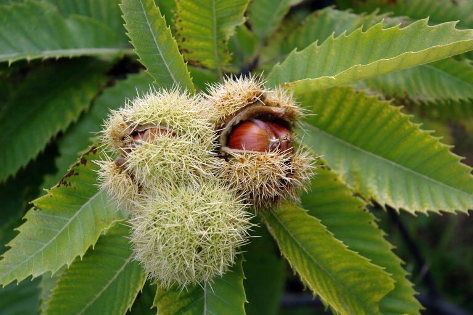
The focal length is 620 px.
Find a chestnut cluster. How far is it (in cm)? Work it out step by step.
Location: (201, 173)
Opposite edges: (132, 240), (286, 92)
Size in pixels = √((286 − 132)² + (240 − 92)²) = 214 px
Physical size ≈ 10.3 cm
Depth = focal length × physical size ÷ size in pixels = 620 × 10.3 ÷ 214 = 29.8 cm
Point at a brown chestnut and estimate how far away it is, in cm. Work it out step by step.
Location: (260, 137)
Opposite edges: (229, 135), (291, 138)
Size in pixels = √((291 − 229)² + (138 − 135)²) = 62 px
Physical size ≈ 3.1 cm
Depth = focal length × physical size ÷ size in pixels = 620 × 3.1 ÷ 62 = 31.0 cm
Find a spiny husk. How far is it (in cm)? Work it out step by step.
Location: (259, 166)
Opposite edges: (237, 78), (279, 201)
Size in pixels = √((279 − 237)² + (201 − 78)²) = 130 px
Physical size ≈ 6.5 cm
Depth = focal length × physical size ÷ size in pixels = 620 × 6.5 ÷ 130 = 31.0 cm
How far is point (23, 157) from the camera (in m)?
0.413
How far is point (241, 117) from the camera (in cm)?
31.4
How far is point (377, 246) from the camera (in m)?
0.355
